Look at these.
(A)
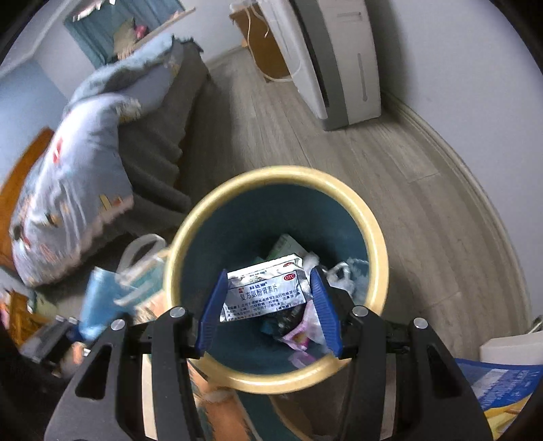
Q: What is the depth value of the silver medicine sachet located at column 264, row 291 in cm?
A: I'd estimate 11.8 centimetres.
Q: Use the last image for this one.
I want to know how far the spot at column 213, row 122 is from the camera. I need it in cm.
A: About 99.1 centimetres.
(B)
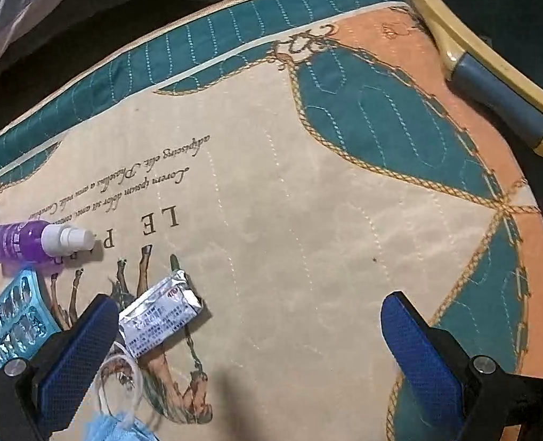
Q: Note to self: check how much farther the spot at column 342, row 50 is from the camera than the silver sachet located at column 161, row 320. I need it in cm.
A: 2.8 centimetres behind.
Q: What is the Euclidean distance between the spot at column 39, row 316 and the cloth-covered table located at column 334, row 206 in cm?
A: The distance is about 21.1 centimetres.
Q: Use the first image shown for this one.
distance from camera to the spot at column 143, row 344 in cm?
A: It's 5.9 centimetres away.
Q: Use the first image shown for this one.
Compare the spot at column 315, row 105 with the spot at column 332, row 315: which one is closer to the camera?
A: The spot at column 332, row 315 sits closer.
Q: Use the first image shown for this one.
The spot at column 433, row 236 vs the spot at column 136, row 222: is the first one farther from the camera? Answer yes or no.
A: No
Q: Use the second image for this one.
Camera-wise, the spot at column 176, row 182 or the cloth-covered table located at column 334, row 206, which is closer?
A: The cloth-covered table located at column 334, row 206 is nearer the lens.
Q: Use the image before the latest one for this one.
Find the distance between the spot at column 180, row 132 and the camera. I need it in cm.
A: It's 74.7 centimetres away.
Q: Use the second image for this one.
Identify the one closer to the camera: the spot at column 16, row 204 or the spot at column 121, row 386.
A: The spot at column 121, row 386 is nearer.
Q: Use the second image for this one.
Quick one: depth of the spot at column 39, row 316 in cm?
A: I'd estimate 18.3 centimetres.
